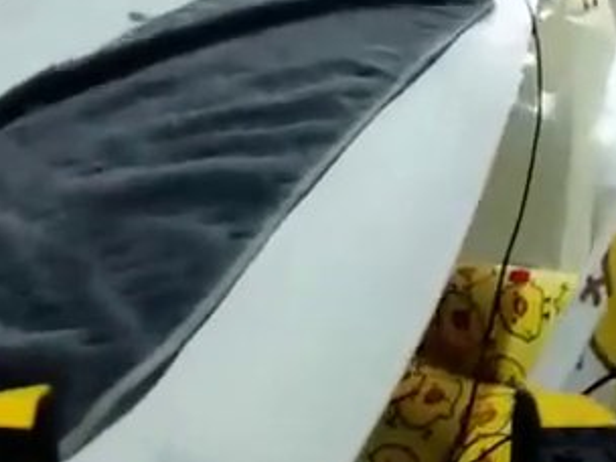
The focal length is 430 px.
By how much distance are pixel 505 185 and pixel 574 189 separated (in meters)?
0.316

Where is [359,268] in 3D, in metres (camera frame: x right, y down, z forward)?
(0.026, 0.019, 0.212)

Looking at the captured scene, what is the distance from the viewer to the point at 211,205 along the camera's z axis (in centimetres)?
23.3

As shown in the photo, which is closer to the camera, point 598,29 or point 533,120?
point 533,120

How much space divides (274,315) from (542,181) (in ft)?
5.231

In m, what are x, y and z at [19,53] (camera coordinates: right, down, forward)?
(-0.386, -0.229, 0.436)

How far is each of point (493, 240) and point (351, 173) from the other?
46.96 inches

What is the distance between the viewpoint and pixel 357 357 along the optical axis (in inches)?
7.15

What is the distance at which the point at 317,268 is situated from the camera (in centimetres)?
21.3

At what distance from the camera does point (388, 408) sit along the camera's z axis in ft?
1.326

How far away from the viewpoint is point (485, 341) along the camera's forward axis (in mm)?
451

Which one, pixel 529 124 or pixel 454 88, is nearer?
pixel 454 88

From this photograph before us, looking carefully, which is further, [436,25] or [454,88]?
[436,25]

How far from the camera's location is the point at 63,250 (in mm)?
212

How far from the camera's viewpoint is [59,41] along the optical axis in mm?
440

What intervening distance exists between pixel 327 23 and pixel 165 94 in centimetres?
18.2

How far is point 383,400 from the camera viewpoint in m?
0.169

